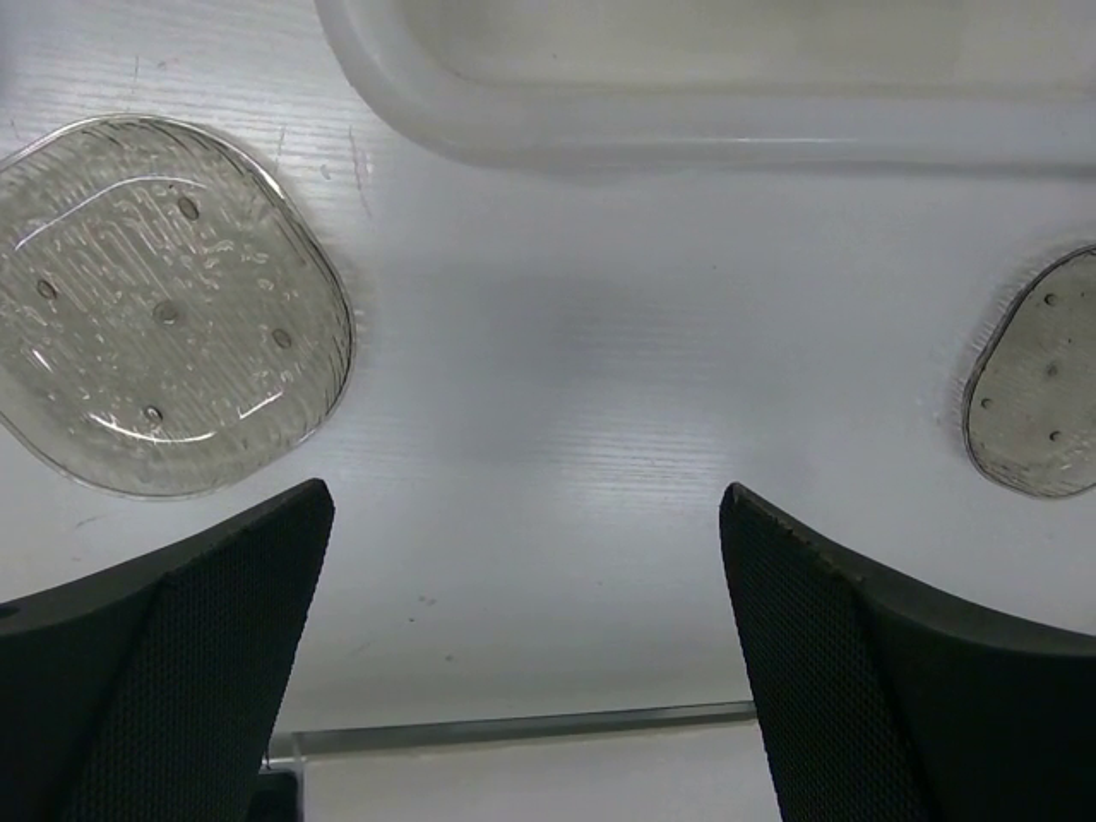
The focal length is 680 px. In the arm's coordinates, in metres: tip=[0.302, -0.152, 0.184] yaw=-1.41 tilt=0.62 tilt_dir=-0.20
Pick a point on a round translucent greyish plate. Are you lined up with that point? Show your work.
Round translucent greyish plate: at (177, 317)
Where the gripper would land, going straight down: (444, 340)
Offset right in the image ≈ -0.112 m
Offset up in the image ≈ 0.014 m
Image right, in the arm's axes = (cos(yaw), sin(yaw)) = (cos(-1.41), sin(-1.41)) = (0.160, -0.987)
Image up, in the arm's axes = (-sin(yaw), cos(yaw)) = (0.987, 0.160)
Move = offset right · image right + offset up · image up = -0.112 · (0.160, -0.987) + 0.014 · (0.987, 0.160) = (-0.004, 0.113) m
New position = tip + move = (0.302, -0.152) + (-0.004, 0.113) = (0.298, -0.039) m
Distance to move = √((-0.004)² + 0.113²) = 0.113 m
Lined up (within 0.02 m)? 0.113 ≥ 0.02, so no
